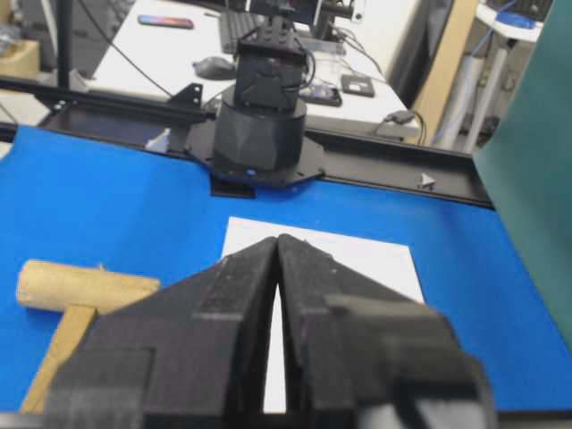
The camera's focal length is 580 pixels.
[request] Find the depth of the point at (510, 115). Roughly is fine. Use a full sentence.
[reply] The point at (510, 115) is at a depth of 71 cm.
[request] Quick check: how far is the point at (402, 273) from the point at (510, 115)? Roughly is fine. Use a full sentence.
[reply] The segment joining the point at (402, 273) and the point at (510, 115) has a length of 27 cm.
[request] what is distance between the point at (106, 151) and the point at (325, 220)
Roughly is fine. Use a full sentence.
[reply] Between the point at (106, 151) and the point at (325, 220), the distance is 27 cm.
[request] Along the viewing direction, how far away is the point at (249, 125)? Roughly is fine. Use a full sentence.
[reply] The z-distance from the camera to the point at (249, 125) is 62 cm.
[request] Can you tell how far the point at (72, 238) is from the camera? Roughly is fine. Use a full sentence.
[reply] The distance between the lens and the point at (72, 238) is 55 cm.
[request] Seen from the camera, which is farther off, the point at (284, 46) or the point at (106, 151)? Use a full sentence.
[reply] Between the point at (284, 46) and the point at (106, 151), the more distant from the lens is the point at (106, 151).
[request] Judging from the image, how far is the point at (72, 238) from the point at (249, 125)? Roughly is fine. Use a full sentence.
[reply] Going straight from the point at (72, 238) to the point at (249, 125) covers 22 cm.
[request] how far away is the point at (325, 220) from the camera in this shot
Roughly is fine. Use a full sentence.
[reply] The camera is separated from the point at (325, 220) by 65 cm.
